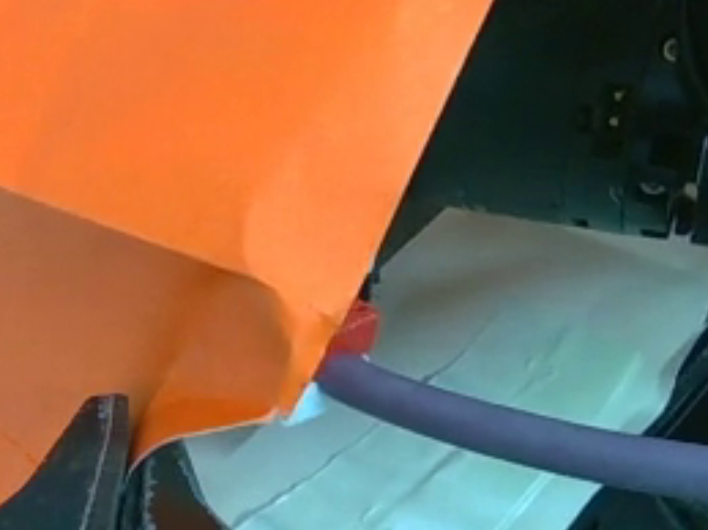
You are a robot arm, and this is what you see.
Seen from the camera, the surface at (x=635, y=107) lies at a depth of 0.21 m.
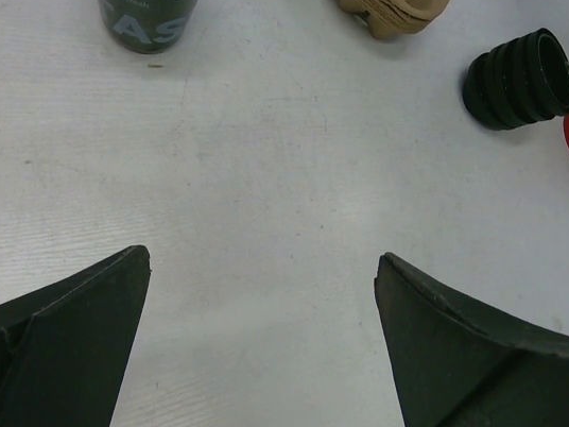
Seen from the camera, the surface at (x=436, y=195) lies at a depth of 0.42 m.
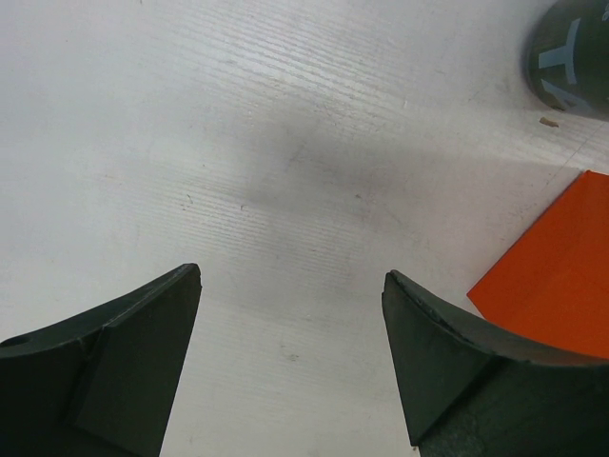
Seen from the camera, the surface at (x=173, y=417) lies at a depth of 0.30 m.
